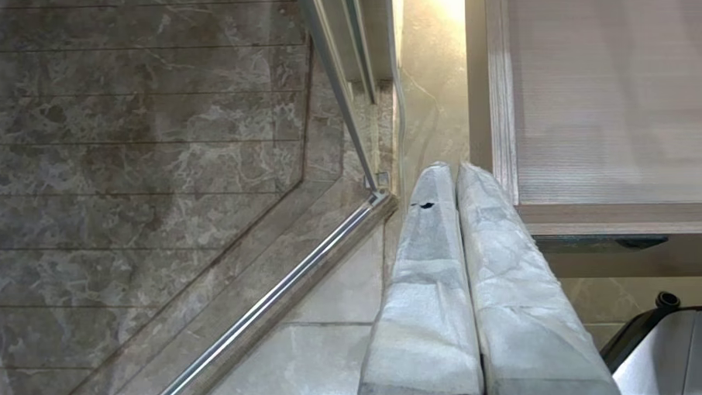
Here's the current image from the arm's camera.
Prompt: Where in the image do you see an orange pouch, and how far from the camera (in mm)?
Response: can't see any orange pouch

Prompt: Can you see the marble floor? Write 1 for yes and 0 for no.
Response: 1

